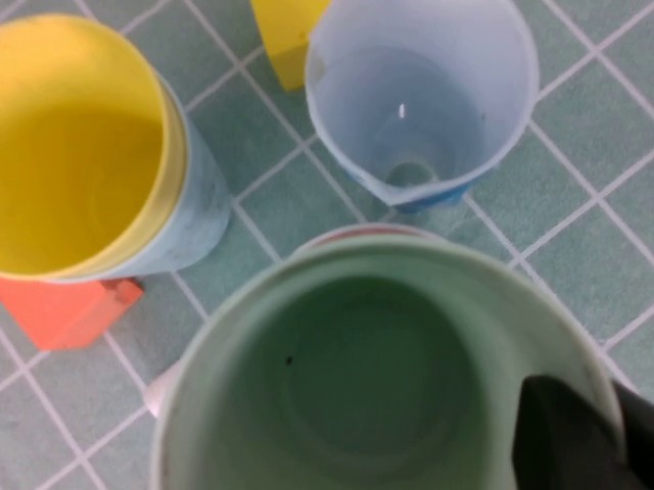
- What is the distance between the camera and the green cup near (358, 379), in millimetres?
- about 181 millimetres
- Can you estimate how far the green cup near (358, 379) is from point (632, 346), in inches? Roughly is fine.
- about 6 inches
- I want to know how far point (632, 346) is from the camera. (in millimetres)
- about 266 millimetres
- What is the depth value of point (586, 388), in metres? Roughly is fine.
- about 0.10 metres
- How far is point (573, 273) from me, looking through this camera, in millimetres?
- about 272 millimetres
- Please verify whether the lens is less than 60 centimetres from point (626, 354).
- yes
